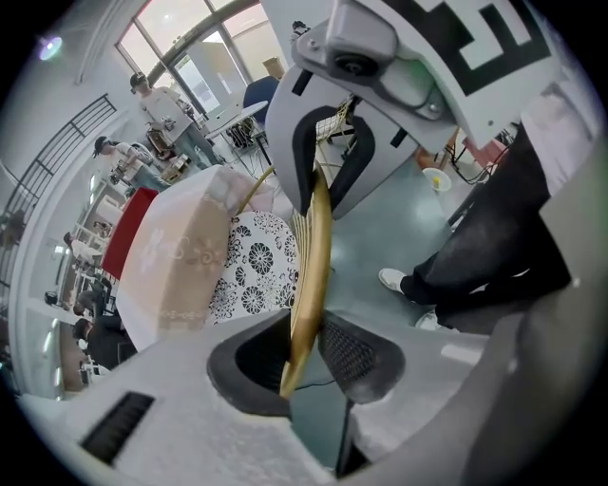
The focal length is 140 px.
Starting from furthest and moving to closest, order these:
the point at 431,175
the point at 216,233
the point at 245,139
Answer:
the point at 245,139, the point at 431,175, the point at 216,233

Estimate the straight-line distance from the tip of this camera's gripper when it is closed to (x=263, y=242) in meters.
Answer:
0.34

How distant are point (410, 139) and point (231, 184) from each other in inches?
19.65

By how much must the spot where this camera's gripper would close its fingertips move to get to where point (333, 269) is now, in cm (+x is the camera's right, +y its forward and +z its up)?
(17.4, 73.5, -12.8)

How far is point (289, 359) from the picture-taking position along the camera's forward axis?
87 mm

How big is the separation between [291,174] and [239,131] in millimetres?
2507

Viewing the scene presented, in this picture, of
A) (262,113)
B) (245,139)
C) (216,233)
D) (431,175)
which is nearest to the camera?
(216,233)

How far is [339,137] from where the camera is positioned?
1.37m

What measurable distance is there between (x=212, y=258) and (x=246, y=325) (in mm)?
389

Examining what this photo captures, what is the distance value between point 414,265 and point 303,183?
881 mm

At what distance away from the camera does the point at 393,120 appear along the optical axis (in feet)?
0.21

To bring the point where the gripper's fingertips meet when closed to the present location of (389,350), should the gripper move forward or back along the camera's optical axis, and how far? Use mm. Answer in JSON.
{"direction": "back", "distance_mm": 65}

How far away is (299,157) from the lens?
0.10m

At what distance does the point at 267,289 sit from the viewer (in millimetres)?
370

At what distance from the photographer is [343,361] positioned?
0.237 ft

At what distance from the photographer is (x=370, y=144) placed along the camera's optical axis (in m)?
0.08

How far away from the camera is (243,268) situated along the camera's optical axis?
43.3 cm

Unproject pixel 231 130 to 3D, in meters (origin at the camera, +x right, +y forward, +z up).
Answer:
(-1.145, 1.804, 1.724)

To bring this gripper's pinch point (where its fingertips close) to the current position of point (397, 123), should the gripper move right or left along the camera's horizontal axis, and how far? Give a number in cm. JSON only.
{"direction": "right", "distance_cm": 5.1}

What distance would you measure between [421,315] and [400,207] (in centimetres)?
68.6

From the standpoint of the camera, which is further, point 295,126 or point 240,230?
point 240,230

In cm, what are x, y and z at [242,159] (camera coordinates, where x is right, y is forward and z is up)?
(-88.6, 183.8, 115.4)

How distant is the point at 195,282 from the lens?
12.53 inches

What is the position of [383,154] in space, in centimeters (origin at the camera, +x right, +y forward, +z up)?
(5.5, 8.3, 5.8)

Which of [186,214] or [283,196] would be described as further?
[283,196]

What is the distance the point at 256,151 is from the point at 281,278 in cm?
207.8
